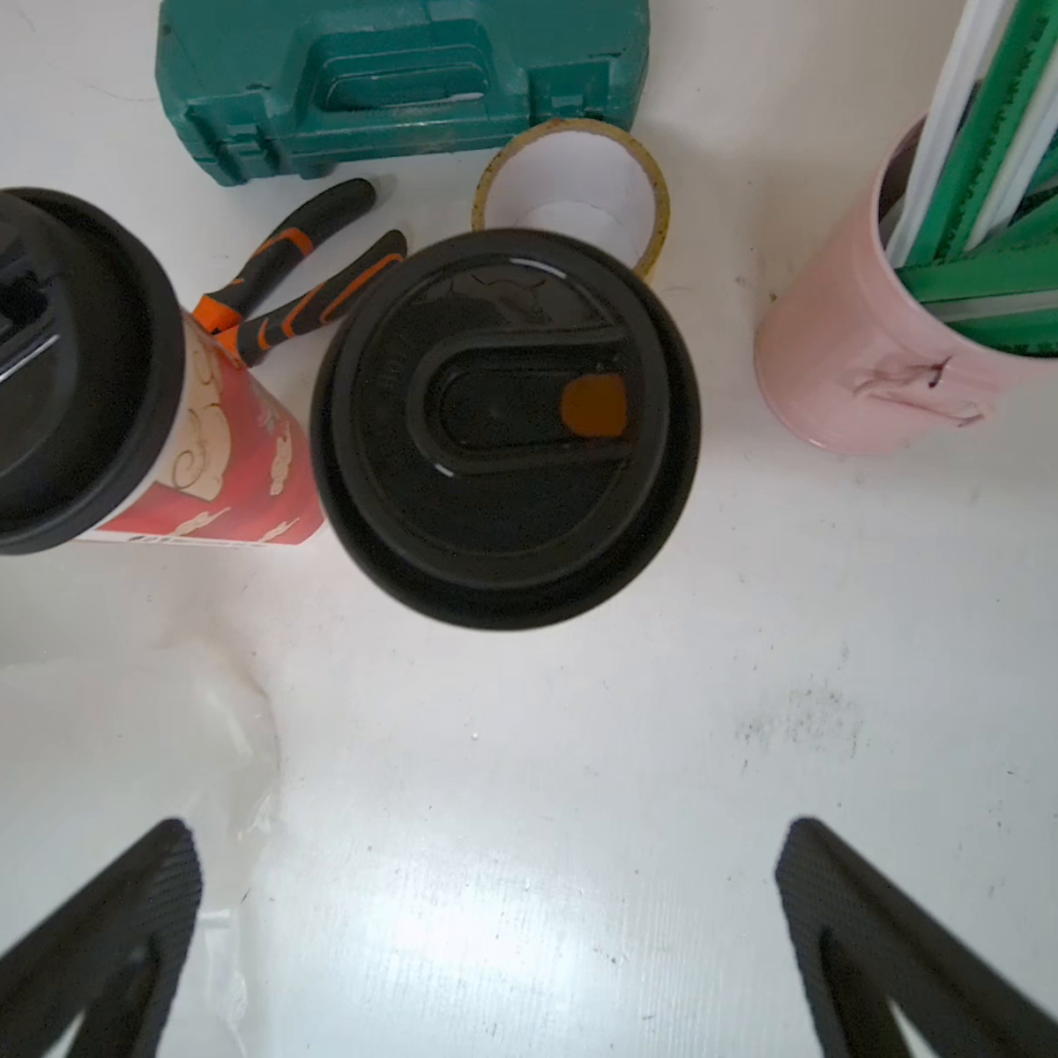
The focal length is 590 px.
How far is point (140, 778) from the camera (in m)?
0.30
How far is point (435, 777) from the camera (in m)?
0.29
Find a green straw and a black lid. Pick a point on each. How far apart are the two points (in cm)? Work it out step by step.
Green straw: pixel (960, 200), depth: about 20.6 cm
Black lid: pixel (508, 394), depth: about 12.7 cm
Offset across the image: about 17.9 cm
Depth offset = 20.6 - 12.7 = 7.9 cm
Total distance = sqrt(offset across the image^2 + depth offset^2) = sqrt(17.9^2 + 7.9^2) = 19.6 cm
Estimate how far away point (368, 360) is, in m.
0.13
